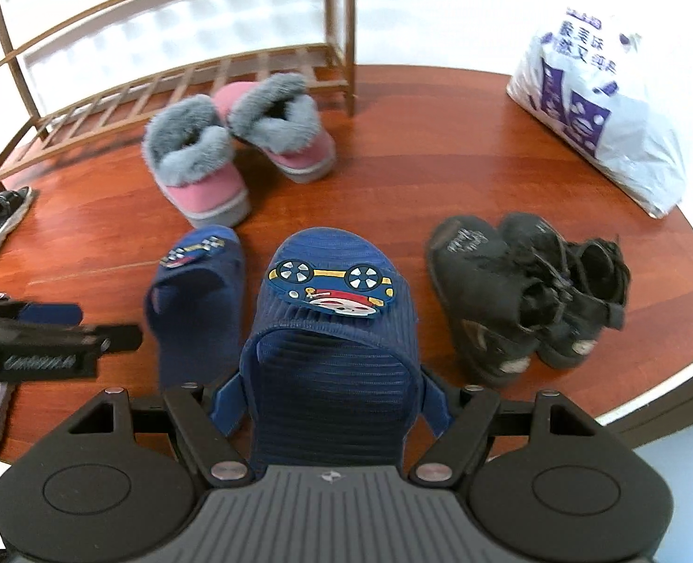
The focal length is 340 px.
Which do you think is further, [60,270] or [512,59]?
[512,59]

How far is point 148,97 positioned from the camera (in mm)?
455

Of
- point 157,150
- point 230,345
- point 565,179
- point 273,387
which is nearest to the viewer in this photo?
point 273,387

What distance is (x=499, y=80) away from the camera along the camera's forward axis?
2.017 ft

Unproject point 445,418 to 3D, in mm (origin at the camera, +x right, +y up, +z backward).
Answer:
(29, -40, -92)

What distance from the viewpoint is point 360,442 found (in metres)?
0.126

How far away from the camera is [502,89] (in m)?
0.582

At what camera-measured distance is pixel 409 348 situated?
11.7 cm

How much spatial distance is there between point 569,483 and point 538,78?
1.894 ft

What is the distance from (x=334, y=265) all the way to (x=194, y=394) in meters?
0.075

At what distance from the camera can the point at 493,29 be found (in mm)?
550

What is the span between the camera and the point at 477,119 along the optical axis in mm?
492

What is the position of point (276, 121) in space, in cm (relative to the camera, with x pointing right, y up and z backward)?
(-6.7, 15.7, -31.0)

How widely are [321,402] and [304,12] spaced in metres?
0.668

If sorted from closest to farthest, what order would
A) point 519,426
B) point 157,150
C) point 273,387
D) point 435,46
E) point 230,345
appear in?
point 519,426 < point 273,387 < point 230,345 < point 157,150 < point 435,46

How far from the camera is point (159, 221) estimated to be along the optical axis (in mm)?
350

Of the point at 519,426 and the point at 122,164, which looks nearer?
the point at 519,426

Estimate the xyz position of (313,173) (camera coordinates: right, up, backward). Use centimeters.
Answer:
(-3.6, 11.9, -36.8)

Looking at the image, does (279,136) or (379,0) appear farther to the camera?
(379,0)

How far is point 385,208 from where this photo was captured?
0.360 meters

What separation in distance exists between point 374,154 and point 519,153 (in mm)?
221

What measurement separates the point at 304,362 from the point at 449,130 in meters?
0.448

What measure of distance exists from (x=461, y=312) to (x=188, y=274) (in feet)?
0.669
